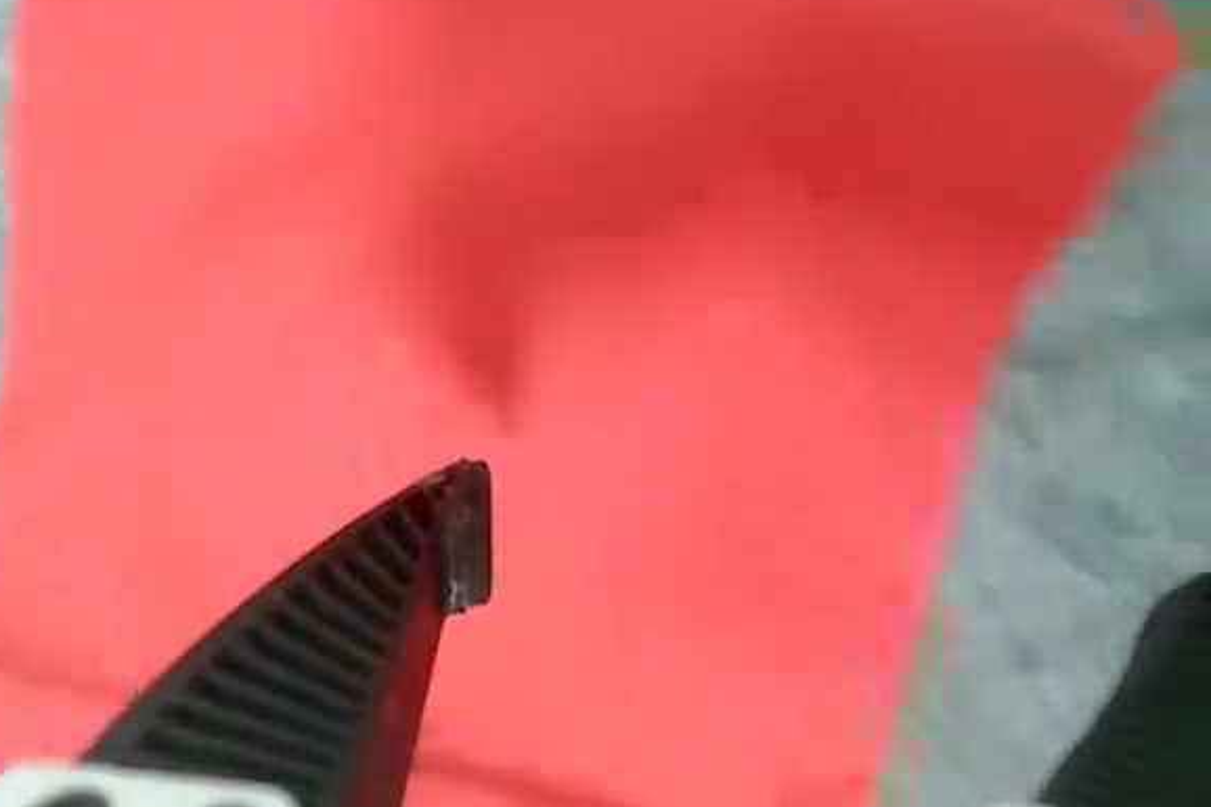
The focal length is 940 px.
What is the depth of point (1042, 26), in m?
0.136
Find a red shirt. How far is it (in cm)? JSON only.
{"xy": [562, 212], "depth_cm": 15.3}
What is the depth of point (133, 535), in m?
0.182
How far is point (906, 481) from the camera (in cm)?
16.0
